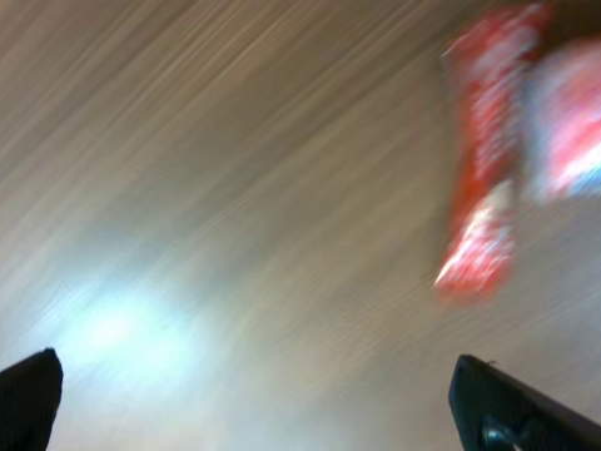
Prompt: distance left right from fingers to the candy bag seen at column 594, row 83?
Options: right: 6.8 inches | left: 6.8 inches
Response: right: 6.8 inches

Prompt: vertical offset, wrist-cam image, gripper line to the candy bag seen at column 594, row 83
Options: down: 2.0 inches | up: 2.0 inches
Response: up: 2.0 inches

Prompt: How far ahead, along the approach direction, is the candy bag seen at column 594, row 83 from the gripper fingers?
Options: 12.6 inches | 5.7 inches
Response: 5.7 inches

